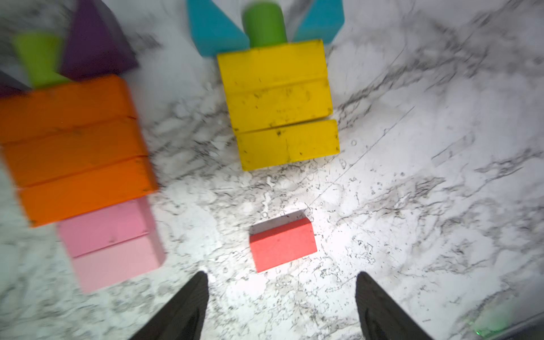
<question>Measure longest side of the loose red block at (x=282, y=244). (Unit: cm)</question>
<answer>6 cm</answer>
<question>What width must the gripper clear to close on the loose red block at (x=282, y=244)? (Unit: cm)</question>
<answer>3 cm</answer>
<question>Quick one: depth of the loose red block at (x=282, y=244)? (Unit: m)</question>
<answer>0.17 m</answer>
